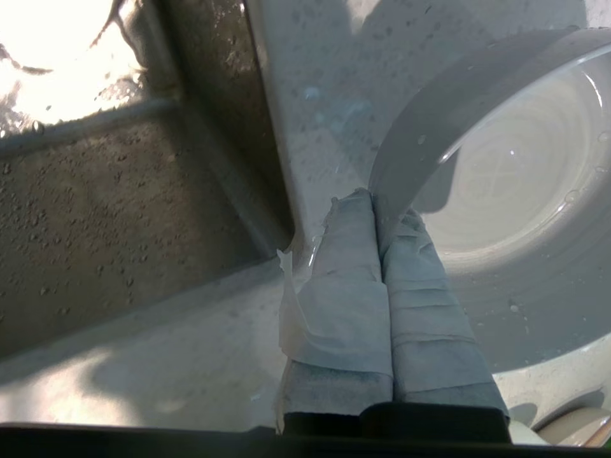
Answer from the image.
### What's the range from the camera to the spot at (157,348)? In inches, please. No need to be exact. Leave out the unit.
7

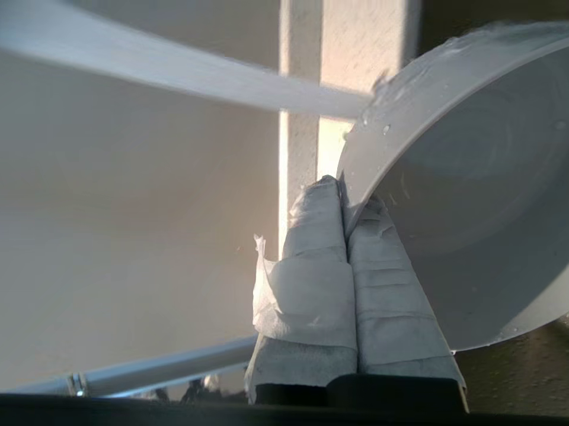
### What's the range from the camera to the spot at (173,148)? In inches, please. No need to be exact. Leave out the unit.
17

